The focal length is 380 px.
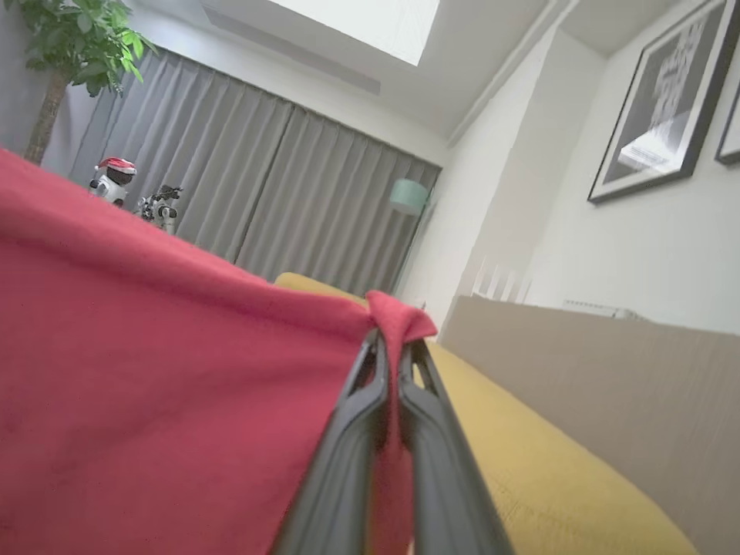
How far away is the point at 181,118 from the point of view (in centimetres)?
349.5

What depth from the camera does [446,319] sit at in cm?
164.0

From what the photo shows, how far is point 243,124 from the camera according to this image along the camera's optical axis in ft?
11.599

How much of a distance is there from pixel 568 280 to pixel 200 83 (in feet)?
11.576

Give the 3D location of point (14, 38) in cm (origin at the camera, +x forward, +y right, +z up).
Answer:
(252.8, -227.7, 153.5)

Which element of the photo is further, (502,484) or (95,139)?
(95,139)

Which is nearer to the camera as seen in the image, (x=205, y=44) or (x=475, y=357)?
(x=475, y=357)

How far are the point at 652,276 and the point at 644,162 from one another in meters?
0.403

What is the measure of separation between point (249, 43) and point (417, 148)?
1.721 metres

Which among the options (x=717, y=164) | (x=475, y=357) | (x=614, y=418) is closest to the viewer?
(x=614, y=418)

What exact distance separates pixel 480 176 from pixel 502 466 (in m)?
1.890

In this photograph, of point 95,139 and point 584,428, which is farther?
point 95,139

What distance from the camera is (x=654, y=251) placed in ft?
3.169

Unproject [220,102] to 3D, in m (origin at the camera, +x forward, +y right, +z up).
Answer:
(3.522, -1.313, 1.530)

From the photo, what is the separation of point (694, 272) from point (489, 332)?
0.531 meters

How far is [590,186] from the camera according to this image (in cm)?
144.4

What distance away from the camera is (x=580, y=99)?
171.4 cm

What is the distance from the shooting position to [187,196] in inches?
137.07

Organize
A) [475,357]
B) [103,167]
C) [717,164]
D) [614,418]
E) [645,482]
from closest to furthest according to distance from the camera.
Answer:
[645,482], [614,418], [717,164], [475,357], [103,167]

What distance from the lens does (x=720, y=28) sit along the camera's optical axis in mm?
1008

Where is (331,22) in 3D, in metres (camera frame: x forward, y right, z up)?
(2.774, -0.266, 1.767)

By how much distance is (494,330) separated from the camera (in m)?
1.128

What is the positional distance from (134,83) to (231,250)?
5.401 ft
